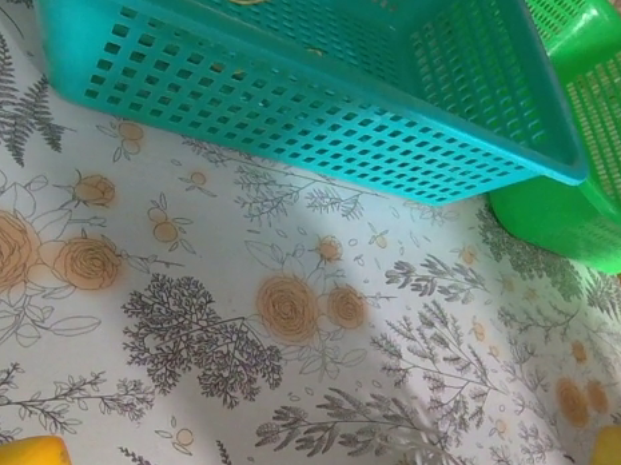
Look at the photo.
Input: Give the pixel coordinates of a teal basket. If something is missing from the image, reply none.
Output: column 289, row 94
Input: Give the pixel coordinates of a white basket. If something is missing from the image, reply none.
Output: none
